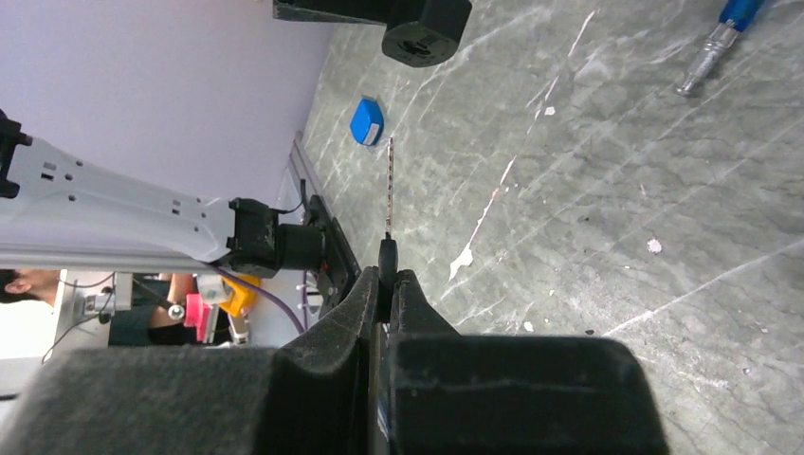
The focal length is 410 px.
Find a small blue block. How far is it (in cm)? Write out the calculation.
Position in the image: (367, 123)
Opposite edges: (360, 143), (375, 102)
Size in pixels = √((375 - 360)² + (143 - 102)²) = 44 px
Physical size ≈ 5.2 cm
Depth = focal length · physical size / size in pixels = 410 · 5.2 / 44 = 48.5 cm
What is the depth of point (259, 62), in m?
0.673
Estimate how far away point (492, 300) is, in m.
0.299
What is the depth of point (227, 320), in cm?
148.2
